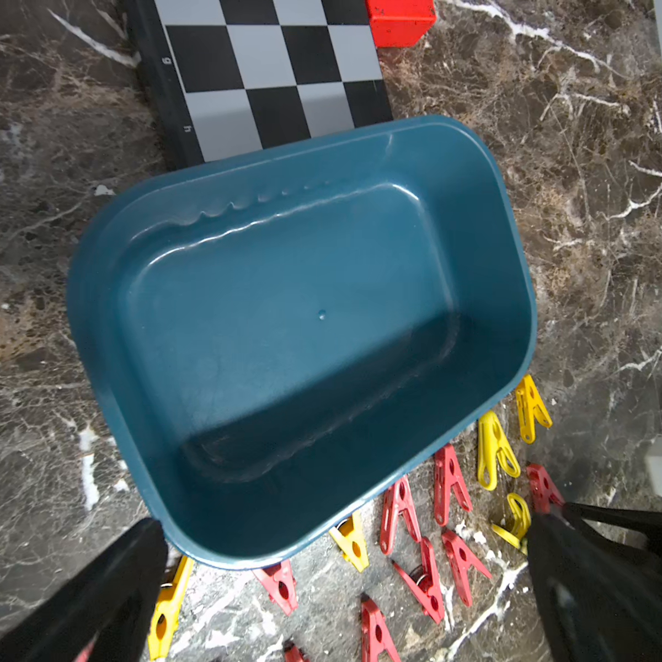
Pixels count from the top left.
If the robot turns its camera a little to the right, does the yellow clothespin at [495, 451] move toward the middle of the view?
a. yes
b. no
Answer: a. yes
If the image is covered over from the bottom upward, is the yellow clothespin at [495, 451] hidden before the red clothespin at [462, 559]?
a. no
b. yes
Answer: a. no
